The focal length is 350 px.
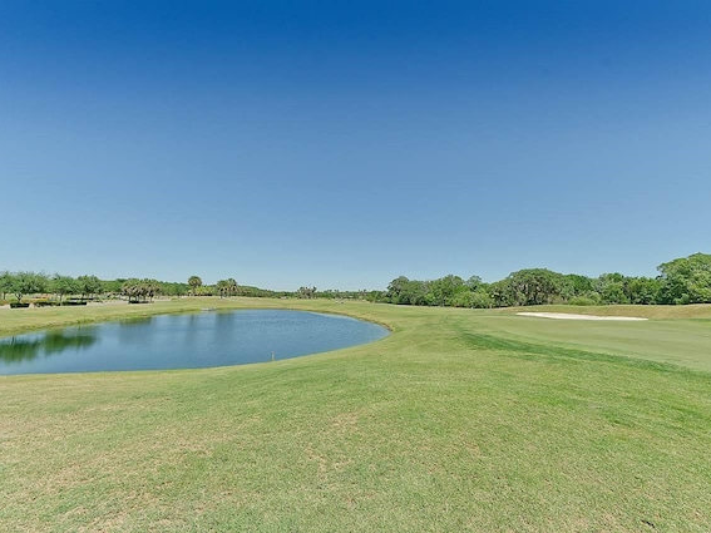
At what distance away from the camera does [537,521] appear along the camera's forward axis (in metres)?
4.00

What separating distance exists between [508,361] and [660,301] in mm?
81963

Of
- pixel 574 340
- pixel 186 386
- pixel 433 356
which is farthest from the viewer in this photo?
pixel 574 340

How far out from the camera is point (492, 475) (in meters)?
4.83

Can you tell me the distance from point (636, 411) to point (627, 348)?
8.84 m

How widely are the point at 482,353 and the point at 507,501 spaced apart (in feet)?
33.8

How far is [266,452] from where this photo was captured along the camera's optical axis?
5547 millimetres

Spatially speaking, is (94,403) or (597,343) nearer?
(94,403)

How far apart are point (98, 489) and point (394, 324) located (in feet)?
131

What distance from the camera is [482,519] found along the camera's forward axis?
3981mm

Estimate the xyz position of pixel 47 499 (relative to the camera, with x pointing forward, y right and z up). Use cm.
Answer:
(427, -389, -295)

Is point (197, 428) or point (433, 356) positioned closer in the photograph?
point (197, 428)

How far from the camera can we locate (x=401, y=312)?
196 feet

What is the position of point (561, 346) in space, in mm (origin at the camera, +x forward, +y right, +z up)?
(14413, 8407, -3333)

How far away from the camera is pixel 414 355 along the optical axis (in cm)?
1429

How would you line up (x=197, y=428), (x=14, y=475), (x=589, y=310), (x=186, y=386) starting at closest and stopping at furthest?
(x=14, y=475), (x=197, y=428), (x=186, y=386), (x=589, y=310)

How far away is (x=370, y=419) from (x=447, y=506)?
269cm

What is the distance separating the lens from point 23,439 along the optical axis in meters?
6.06

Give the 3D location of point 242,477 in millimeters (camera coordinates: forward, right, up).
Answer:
(4805, -1584, -2962)

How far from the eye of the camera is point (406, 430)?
20.5 feet

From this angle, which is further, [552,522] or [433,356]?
[433,356]

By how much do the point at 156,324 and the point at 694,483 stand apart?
2266 inches

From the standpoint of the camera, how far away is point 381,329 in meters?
44.3
